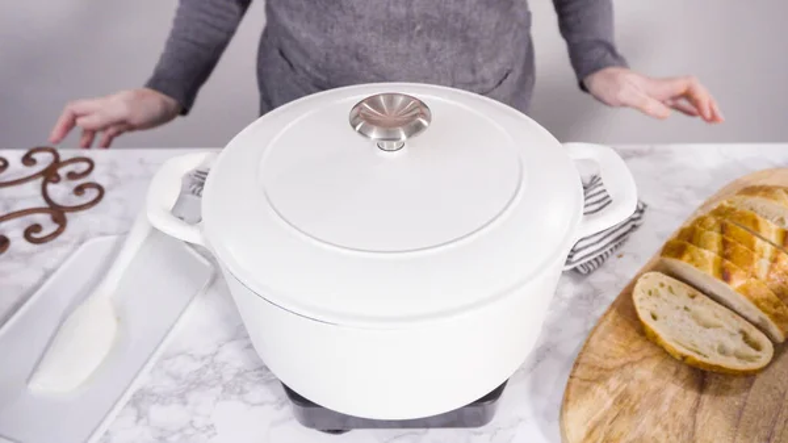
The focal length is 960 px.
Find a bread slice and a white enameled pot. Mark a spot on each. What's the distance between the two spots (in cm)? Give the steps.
Bread slice: at (698, 327), depth ≈ 71.9 cm
White enameled pot: at (392, 241), depth ≈ 55.9 cm
Difference in the image plane ≈ 23.8 cm
Depth difference = 71.9 - 55.9 = 16.0 cm
Total distance = √(difference in the image plane² + depth difference²) = √(23.8² + 16.0²) = 28.7 cm
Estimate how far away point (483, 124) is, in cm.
63.5
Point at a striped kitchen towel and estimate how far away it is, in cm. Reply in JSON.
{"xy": [606, 238], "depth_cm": 78.7}
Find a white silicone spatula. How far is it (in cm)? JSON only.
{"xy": [88, 326], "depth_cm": 69.5}
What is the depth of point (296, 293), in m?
0.55
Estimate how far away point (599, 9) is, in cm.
94.2
